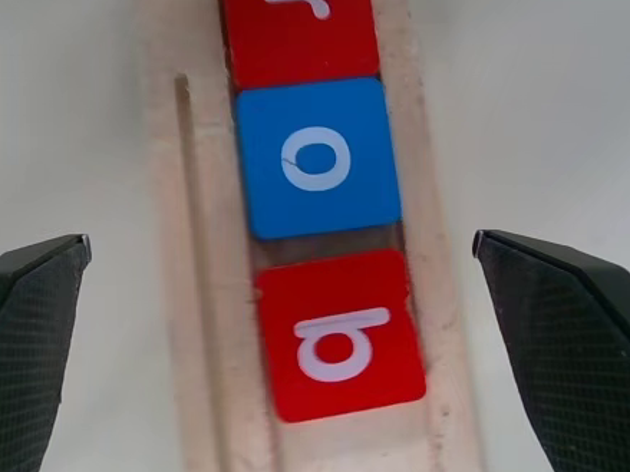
1. What's the camera's distance to the spot at (536,383)?
8.9 cm
2. Where in the image do you see the wooden tray, and how far from the camera (in cm)?
(185,32), 12.4 cm
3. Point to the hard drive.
hard drive not found
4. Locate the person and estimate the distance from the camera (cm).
no person in view
5. depth from camera for the spot at (236,221)
12.2 cm
